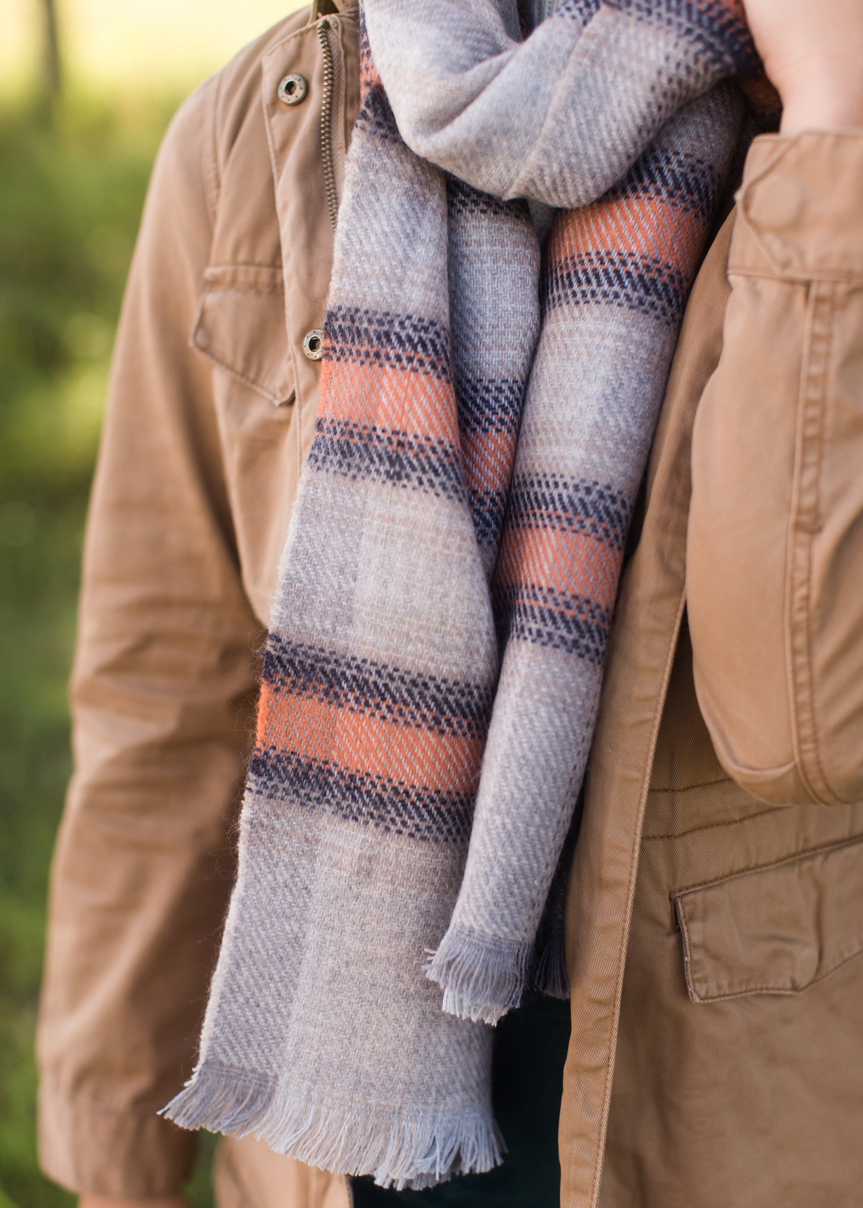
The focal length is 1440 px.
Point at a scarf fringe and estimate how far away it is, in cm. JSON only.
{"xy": [341, 1131], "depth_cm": 67.9}
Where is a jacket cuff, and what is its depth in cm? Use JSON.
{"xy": [111, 1147], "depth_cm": 82.7}
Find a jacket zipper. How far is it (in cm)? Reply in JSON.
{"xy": [328, 125], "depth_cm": 71.3}
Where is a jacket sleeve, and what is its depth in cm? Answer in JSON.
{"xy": [147, 724], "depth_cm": 81.7}
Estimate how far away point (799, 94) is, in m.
0.618
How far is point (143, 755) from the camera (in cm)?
81.8
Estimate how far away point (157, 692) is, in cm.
81.6
